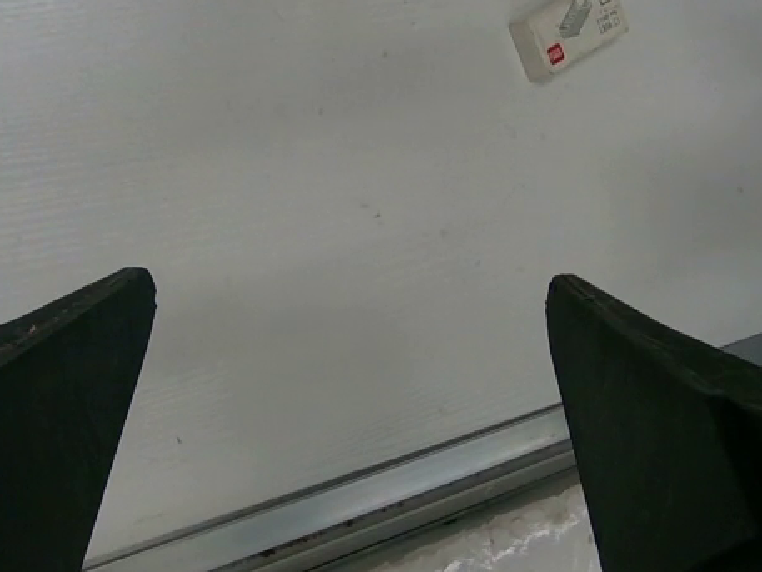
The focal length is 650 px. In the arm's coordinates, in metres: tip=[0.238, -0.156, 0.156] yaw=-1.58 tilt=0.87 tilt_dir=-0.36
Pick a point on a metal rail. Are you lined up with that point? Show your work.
Metal rail: at (394, 491)
Spot straight below the gripper: (234, 226)
Error right in the picture ≈ 0.079 m
Error up in the picture ≈ -0.139 m
Picture right, in the arm's axes = (cos(yaw), sin(yaw)) = (cos(-1.58), sin(-1.58)) = (-0.009, -1.000)
Picture up, in the arm's axes = (-sin(yaw), cos(yaw)) = (1.000, -0.009)
Move = error right * picture right + error up * picture up = 0.079 * (-0.009, -1.000) + (-0.139) * (1.000, -0.009) = (-0.140, -0.078) m
New position = tip + move = (0.238, -0.156) + (-0.140, -0.078) = (0.098, -0.234) m
Distance to move = sqrt((-0.140)^2 + (-0.078)^2) = 0.160 m
Lined up (within 0.02 m)? 0.160 >= 0.02, so no
